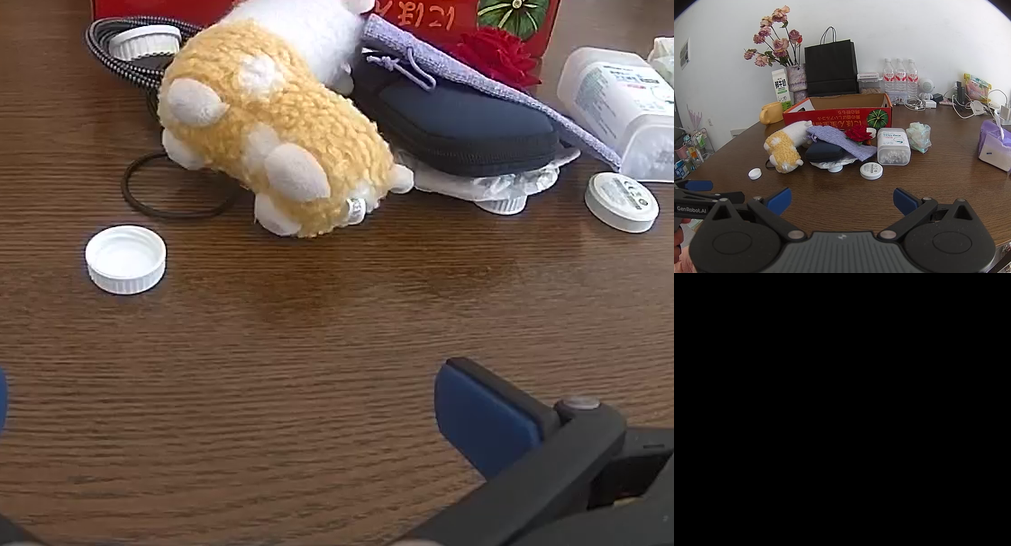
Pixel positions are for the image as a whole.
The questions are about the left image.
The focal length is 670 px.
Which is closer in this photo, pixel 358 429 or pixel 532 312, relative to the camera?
pixel 358 429

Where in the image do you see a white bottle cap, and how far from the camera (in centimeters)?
[124, 260], 23.8 centimeters

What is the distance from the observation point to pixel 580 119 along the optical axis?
377 mm

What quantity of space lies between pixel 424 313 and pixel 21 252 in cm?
15.9

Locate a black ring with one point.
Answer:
(177, 188)

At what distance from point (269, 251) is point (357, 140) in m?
0.06

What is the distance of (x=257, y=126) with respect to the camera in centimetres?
24.9

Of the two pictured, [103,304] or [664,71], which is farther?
[664,71]

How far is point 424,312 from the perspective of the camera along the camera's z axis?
0.841 ft

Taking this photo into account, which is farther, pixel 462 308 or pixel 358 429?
pixel 462 308

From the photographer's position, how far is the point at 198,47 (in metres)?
0.25

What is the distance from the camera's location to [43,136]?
0.30 metres

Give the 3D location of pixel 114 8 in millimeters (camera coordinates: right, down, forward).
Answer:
(-134, -163, 375)

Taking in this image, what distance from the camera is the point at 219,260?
25.9 centimetres

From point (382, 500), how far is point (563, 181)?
216 mm

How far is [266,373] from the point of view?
222mm

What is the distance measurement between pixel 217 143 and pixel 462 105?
0.11 meters

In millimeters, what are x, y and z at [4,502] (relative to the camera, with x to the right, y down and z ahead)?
(-92, 69, 168)

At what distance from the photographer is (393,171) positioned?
268 millimetres
